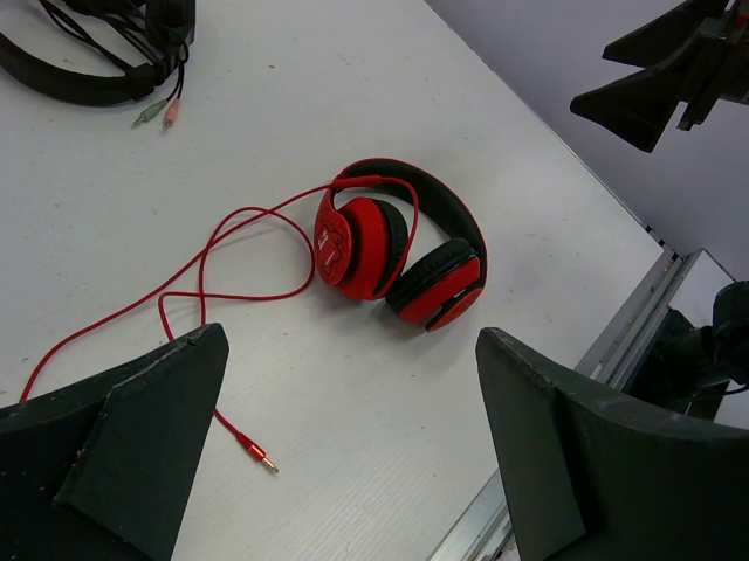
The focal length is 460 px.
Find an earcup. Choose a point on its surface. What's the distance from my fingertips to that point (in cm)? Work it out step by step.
Where the fingertips would meet: at (349, 336), depth ≈ 14.9 cm
Earcup: at (446, 271), depth ≈ 37.1 cm
Forward = object depth - fingertip depth = 37.1 - 14.9 = 22.2 cm
Right of the fingertips ≈ 7.0 cm
Down from the fingertips ≈ -2.7 cm
Straight-line distance = √(forward² + right² + down²) = √(22.2² + 7.0² + (-2.7)²) = 23.4 cm
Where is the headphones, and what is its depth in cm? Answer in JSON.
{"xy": [363, 240], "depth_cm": 36.0}
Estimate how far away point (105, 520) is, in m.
0.084
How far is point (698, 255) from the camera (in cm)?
71.8
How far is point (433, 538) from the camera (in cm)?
34.7
